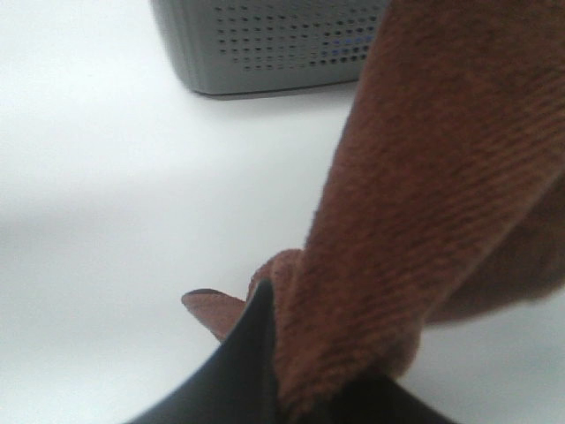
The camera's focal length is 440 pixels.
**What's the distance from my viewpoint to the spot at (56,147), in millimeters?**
288 millimeters

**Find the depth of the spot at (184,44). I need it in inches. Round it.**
11 inches

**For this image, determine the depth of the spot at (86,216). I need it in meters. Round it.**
0.27 meters

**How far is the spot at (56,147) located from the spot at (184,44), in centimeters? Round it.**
11 centimeters

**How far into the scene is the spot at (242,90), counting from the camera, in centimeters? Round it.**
32 centimeters

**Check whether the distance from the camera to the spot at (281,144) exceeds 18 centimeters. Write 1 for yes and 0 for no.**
1

